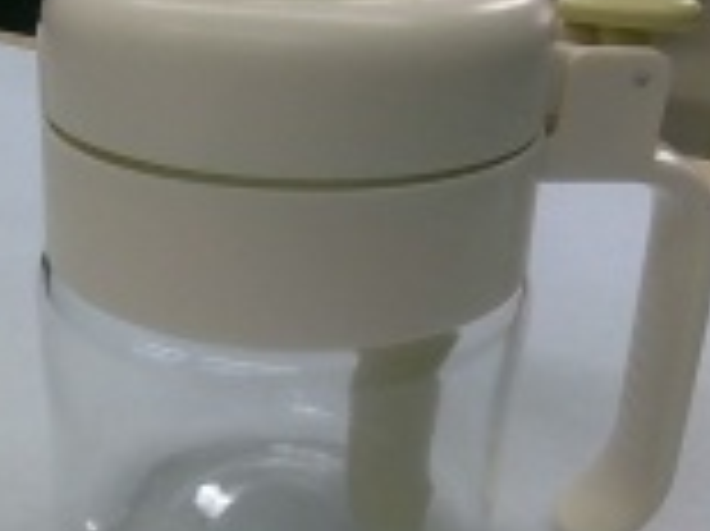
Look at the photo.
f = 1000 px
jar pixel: (286, 295)
